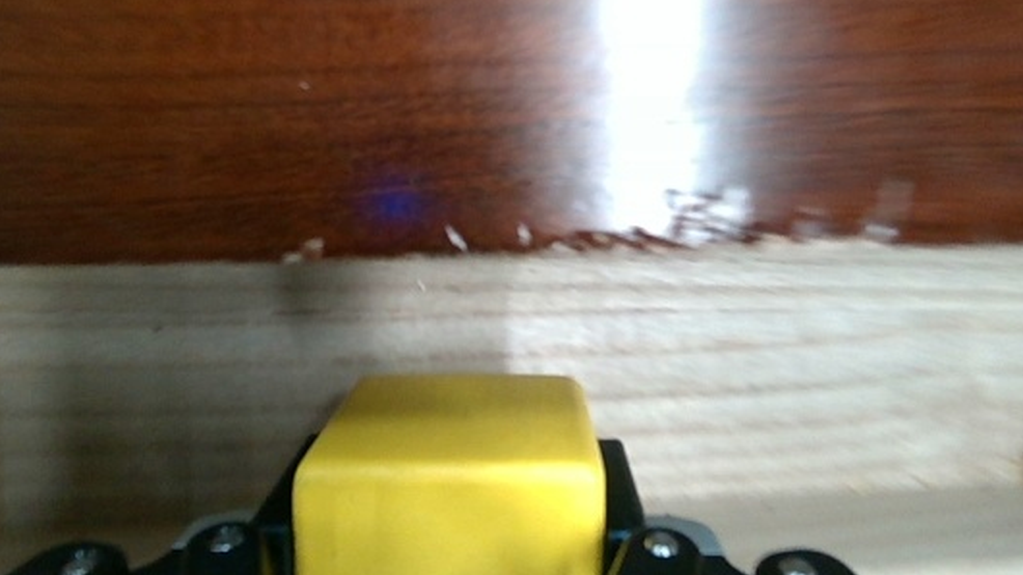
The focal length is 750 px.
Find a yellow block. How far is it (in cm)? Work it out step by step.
Pixel: (450, 489)
Endpoints: (294, 520), (603, 520)
Size in pixels = 603 - 294 = 309 px
True size: about 4.9 cm
Distance from the camera = focal length * true size / size in pixels = 750 * 4.9 / 309 = 11.9 cm
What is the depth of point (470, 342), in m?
0.198
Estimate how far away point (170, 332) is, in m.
0.189
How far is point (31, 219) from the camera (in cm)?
10.4
